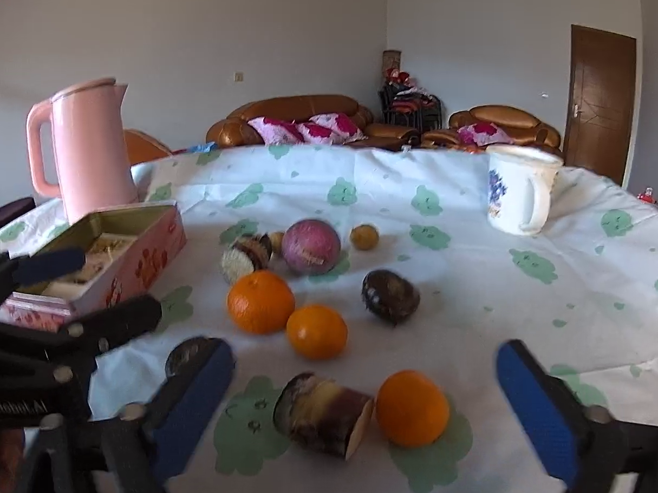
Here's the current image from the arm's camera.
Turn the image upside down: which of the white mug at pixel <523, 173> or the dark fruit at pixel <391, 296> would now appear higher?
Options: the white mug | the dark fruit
the dark fruit
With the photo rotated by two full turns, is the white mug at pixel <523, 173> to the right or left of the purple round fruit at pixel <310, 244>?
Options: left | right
right
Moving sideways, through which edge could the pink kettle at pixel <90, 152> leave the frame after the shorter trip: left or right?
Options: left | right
left
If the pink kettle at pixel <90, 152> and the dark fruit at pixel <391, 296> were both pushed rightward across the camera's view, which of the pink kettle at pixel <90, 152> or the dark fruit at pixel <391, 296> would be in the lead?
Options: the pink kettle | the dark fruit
the dark fruit
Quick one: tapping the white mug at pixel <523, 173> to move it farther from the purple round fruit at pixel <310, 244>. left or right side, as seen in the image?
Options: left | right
left
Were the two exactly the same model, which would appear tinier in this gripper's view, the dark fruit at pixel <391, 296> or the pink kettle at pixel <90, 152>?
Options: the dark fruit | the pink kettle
the pink kettle
